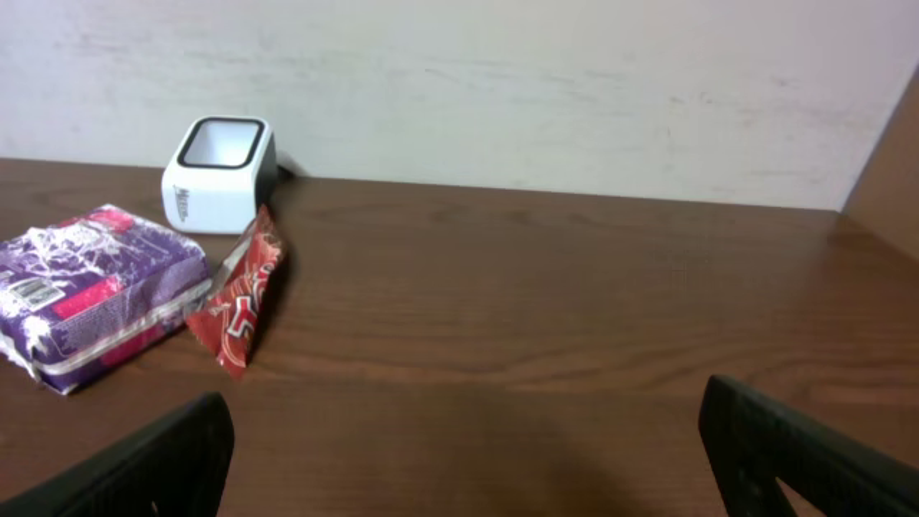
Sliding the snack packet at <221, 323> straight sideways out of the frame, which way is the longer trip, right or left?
right
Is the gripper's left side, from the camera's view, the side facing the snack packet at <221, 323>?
yes
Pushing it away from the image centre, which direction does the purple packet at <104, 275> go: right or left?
left
